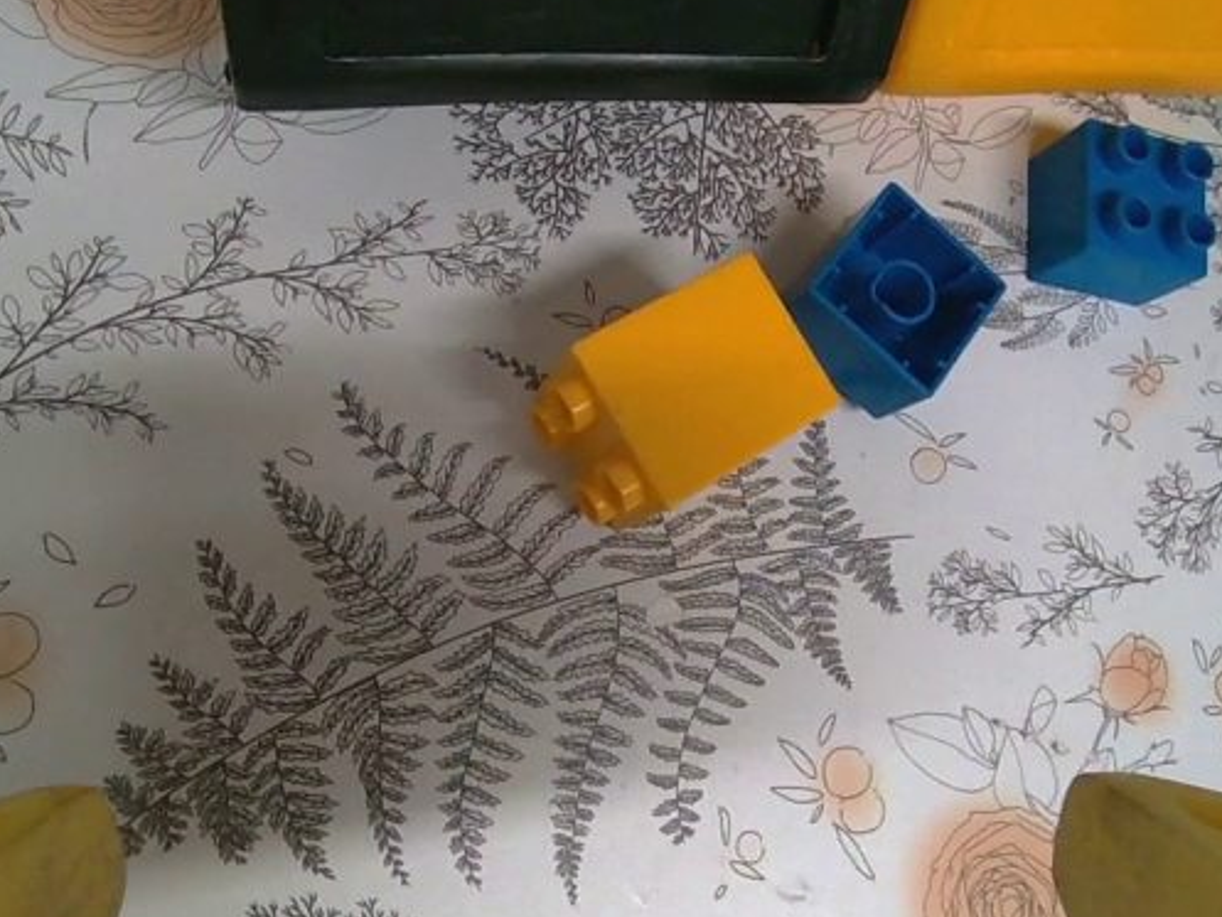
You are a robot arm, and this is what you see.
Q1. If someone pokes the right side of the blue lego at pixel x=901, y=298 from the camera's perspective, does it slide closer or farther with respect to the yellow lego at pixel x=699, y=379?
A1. Closer.

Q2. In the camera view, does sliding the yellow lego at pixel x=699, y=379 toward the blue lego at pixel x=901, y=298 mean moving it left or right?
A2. Right.

